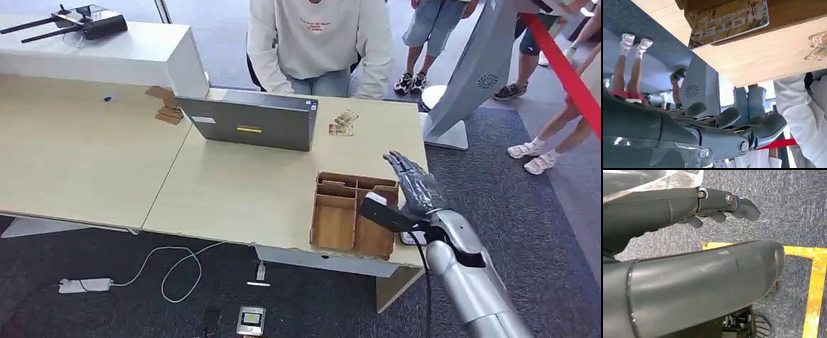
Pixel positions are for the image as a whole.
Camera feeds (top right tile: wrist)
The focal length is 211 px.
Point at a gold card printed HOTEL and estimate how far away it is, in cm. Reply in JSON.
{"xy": [730, 19], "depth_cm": 13.7}
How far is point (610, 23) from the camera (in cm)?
144.4
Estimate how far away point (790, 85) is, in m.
0.687
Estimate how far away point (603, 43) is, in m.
1.652
